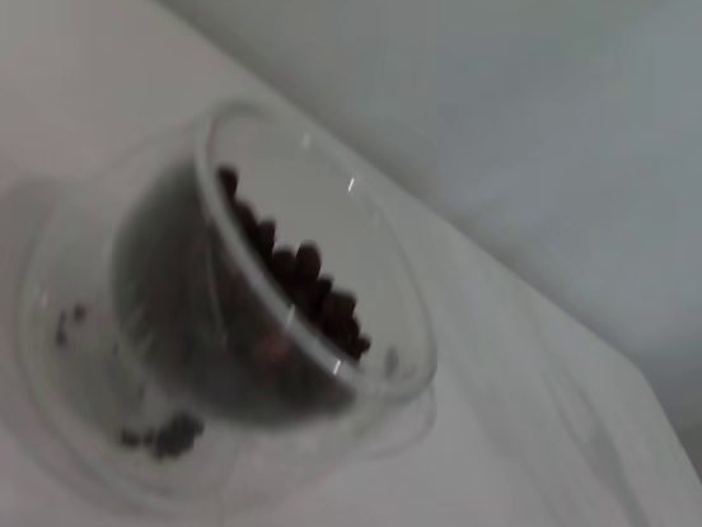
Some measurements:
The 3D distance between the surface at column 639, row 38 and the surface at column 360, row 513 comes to 35.1 centimeters.
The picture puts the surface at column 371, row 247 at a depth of 41.5 centimeters.
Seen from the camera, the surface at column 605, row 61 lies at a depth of 48.9 centimeters.
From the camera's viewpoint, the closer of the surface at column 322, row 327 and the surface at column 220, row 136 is the surface at column 322, row 327.
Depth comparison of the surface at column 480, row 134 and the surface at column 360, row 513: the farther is the surface at column 480, row 134.
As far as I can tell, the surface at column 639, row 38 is 47.9 centimeters from the camera.
